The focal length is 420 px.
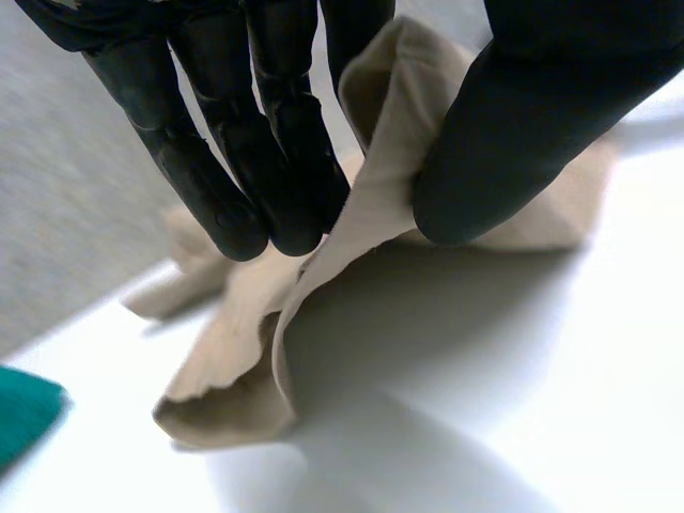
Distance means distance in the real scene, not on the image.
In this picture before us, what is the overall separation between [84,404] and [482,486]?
0.322 metres

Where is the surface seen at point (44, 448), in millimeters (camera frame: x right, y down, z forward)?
(-218, 138, 303)

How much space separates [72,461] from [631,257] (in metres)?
0.362

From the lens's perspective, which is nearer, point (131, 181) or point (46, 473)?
point (46, 473)

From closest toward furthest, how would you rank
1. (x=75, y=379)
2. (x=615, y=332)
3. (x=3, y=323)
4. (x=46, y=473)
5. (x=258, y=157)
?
(x=258, y=157), (x=615, y=332), (x=46, y=473), (x=75, y=379), (x=3, y=323)

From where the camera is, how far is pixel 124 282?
0.618 meters

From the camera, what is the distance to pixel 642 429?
0.481ft

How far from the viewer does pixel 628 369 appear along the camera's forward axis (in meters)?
0.167

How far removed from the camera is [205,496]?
202 millimetres

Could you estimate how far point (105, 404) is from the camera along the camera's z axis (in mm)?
323

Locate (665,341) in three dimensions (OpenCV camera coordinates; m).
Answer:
(0.134, 0.034, 0.172)

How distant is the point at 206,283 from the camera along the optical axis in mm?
426

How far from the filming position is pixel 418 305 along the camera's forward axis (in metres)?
0.252

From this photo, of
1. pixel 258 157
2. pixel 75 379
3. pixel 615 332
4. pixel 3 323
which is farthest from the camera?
pixel 3 323

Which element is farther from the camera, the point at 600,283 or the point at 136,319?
the point at 136,319

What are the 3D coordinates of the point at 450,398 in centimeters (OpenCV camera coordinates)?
(4.8, 6.2, 18.7)

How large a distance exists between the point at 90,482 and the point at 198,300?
198 mm

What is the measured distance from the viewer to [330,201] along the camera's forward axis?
0.136 metres

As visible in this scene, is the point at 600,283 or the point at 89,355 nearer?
the point at 600,283

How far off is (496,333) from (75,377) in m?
0.388

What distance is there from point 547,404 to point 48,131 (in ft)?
2.074

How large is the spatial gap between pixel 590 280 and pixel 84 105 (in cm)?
61.5

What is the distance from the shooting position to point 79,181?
56.7 centimetres
